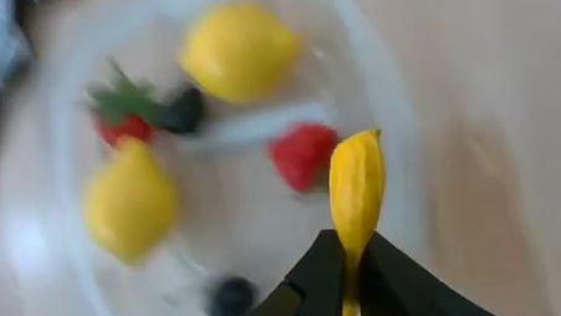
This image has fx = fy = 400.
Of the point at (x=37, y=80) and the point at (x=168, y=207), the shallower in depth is the point at (x=168, y=207).
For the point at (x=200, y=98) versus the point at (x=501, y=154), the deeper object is the point at (x=200, y=98).
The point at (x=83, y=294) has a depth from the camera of 29.0 cm.
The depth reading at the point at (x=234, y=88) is 21.1 cm.
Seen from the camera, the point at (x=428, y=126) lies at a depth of 21.8 cm.
